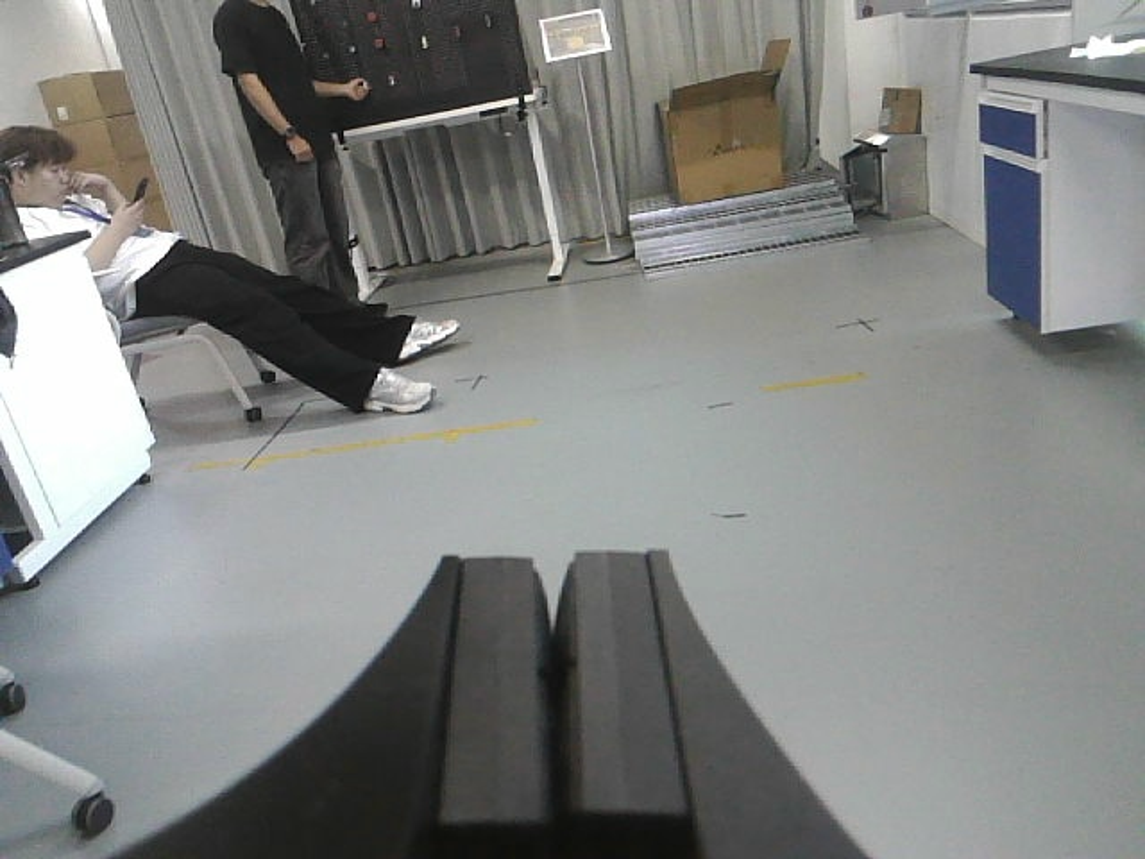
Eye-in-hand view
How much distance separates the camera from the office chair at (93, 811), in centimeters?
around 139 cm

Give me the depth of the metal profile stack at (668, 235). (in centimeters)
around 400 cm

